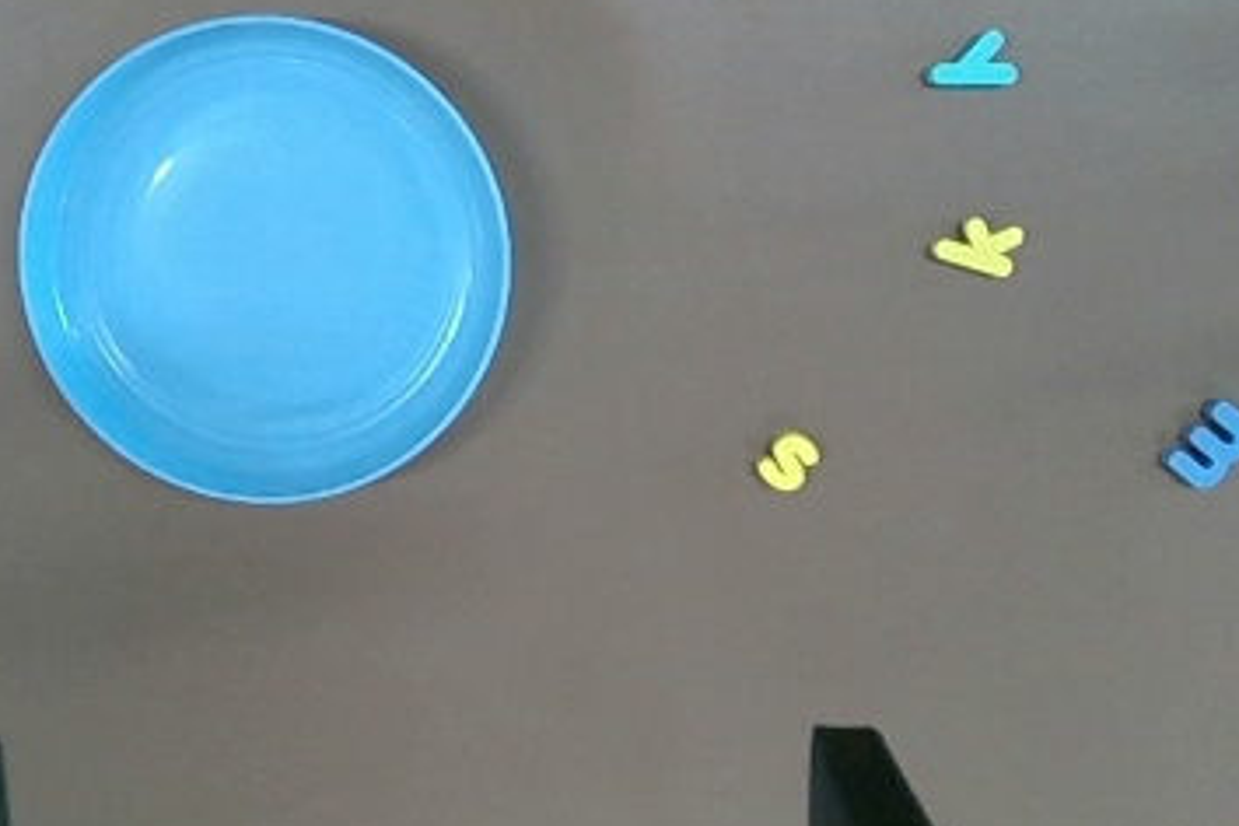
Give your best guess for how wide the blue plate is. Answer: Around 199 millimetres across.
